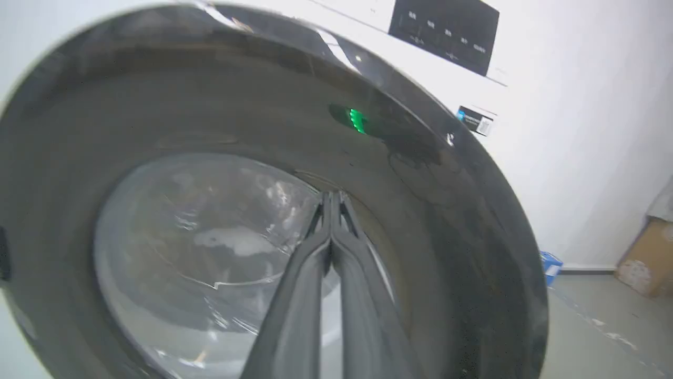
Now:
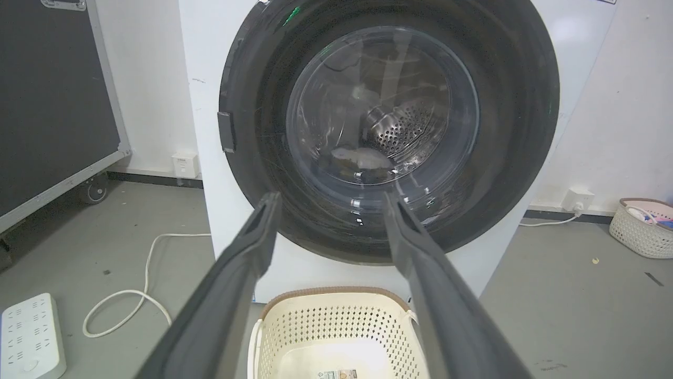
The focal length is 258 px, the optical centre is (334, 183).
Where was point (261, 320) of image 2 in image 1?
out of view
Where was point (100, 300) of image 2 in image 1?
out of view
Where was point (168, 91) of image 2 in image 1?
out of view
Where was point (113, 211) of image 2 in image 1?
out of view
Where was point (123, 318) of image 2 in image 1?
out of view
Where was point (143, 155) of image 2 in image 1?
out of view
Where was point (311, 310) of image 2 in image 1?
out of view
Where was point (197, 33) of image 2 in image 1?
out of view
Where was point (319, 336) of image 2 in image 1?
out of view
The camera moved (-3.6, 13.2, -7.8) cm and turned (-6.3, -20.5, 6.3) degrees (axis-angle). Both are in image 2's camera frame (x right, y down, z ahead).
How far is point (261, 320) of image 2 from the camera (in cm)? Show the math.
Match in image 1: out of view, so can't triangulate
Depth ≈ 45.8 cm
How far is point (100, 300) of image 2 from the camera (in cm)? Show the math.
Match in image 1: out of view, so can't triangulate
Depth ≈ 63.1 cm
